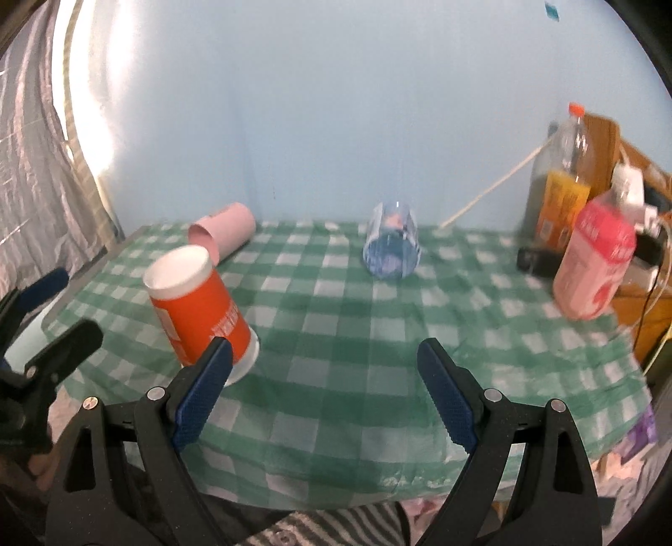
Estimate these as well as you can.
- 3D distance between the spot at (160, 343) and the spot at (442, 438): 12.0 inches
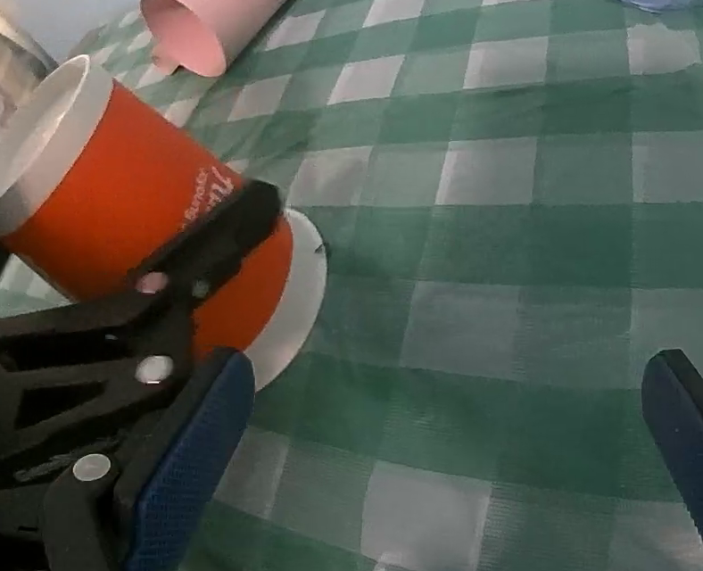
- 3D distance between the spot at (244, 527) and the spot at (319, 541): 1.2 inches
